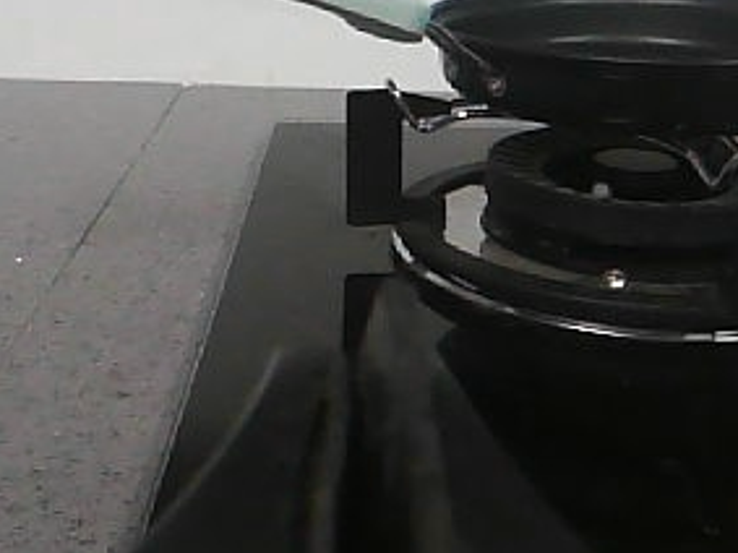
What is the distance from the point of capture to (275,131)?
2.112 feet

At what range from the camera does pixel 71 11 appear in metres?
0.73

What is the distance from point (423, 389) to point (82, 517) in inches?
8.66

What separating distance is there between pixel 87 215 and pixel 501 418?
9.13 inches

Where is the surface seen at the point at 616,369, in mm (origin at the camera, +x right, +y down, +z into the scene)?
(75, 28, 392)

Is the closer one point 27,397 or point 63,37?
point 27,397

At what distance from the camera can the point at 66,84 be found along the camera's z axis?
73.6cm

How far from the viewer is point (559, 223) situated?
433mm

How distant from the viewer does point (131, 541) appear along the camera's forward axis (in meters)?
0.31

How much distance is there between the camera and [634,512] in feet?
1.05

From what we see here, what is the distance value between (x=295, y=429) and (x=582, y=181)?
35.3cm

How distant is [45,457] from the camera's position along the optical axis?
13.44 inches

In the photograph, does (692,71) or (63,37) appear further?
(63,37)

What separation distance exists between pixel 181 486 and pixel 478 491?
0.789 feet

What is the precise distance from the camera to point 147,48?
2.418 feet

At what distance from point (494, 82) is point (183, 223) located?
6.62 inches

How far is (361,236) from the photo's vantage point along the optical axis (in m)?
0.50

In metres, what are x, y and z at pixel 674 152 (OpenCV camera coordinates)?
(0.099, -0.040, 0.411)

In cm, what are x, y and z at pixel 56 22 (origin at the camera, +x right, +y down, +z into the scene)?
(-18.1, -14.7, 73.1)
